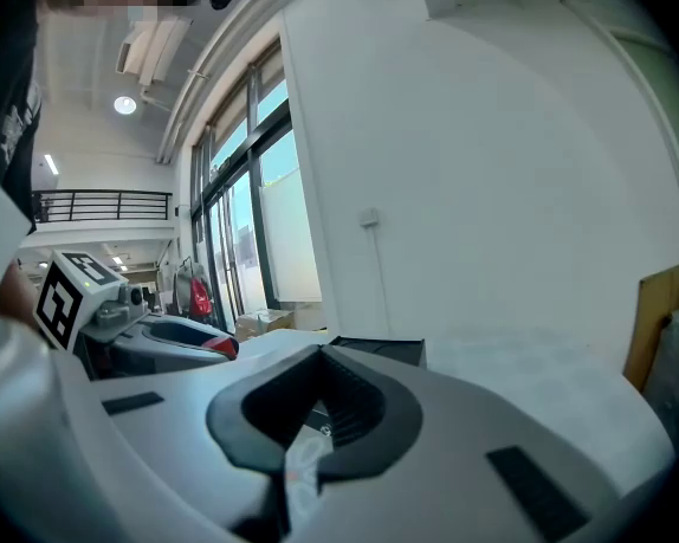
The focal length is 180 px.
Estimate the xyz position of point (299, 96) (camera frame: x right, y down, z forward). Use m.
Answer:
(-0.268, -1.269, 0.942)

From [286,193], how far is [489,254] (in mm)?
1578

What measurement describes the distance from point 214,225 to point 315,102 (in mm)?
2415

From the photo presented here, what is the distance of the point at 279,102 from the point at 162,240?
13.537ft

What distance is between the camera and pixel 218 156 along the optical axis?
2.318 metres

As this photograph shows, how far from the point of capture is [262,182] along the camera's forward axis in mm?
1737

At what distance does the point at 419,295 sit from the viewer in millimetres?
771

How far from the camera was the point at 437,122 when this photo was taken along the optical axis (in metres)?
0.597

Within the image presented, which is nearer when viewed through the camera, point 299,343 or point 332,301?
point 299,343

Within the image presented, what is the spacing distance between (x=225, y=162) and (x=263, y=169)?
82.0 cm

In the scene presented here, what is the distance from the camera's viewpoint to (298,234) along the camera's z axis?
1521mm

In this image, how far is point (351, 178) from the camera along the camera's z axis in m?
0.856

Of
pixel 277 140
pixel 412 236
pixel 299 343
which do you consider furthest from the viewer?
pixel 277 140

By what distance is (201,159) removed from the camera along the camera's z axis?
2696mm

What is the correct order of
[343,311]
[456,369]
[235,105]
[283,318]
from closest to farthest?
[456,369] → [343,311] → [283,318] → [235,105]

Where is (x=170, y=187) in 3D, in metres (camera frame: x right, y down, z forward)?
(-4.219, -2.069, 3.114)

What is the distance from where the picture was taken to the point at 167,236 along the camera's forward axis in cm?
307.4

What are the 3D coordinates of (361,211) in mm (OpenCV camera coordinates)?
(111, -299, 857)

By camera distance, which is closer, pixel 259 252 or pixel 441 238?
pixel 441 238

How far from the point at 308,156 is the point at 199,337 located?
3.682ft

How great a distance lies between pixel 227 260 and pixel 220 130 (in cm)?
244.2

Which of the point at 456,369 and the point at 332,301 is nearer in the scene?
the point at 456,369

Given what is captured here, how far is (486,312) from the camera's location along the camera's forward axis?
24.58 inches
